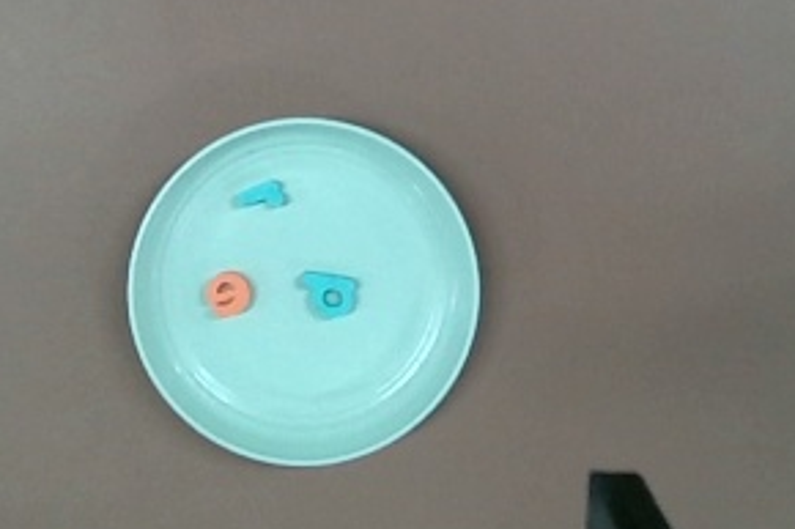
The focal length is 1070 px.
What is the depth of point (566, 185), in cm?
62.8
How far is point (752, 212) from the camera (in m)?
0.630
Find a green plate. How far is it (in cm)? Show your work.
Position in the image: (294, 409)
Edge pixels: (180, 167), (428, 415)
Span in pixels = √((428 − 180)² + (415 − 167)²) = 351 px
Physical span ≈ 20.1 cm
Depth = focal length × physical span / span in pixels = 1070 × 20.1 / 351 = 61.3 cm
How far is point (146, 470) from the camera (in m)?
0.629
